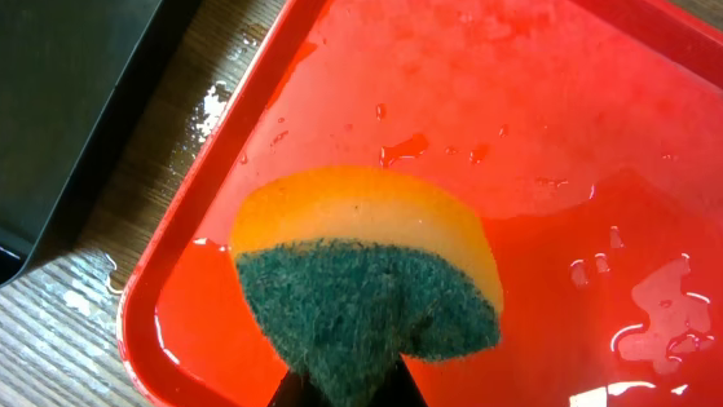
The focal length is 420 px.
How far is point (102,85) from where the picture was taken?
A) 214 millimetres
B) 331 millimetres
A
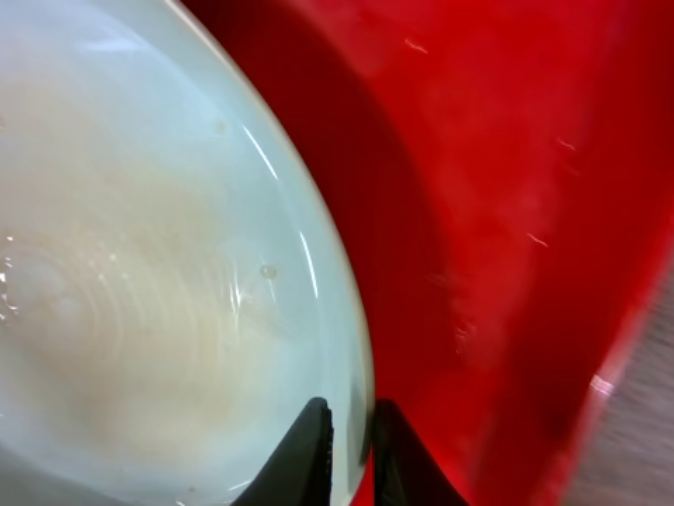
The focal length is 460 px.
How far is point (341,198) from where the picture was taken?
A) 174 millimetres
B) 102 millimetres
B
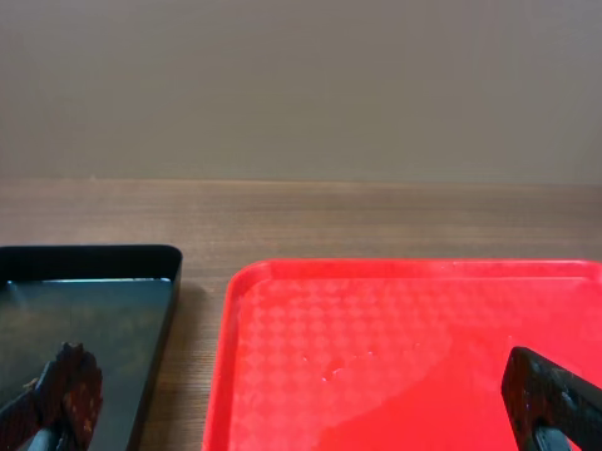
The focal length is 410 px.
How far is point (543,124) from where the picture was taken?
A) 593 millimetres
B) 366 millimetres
A
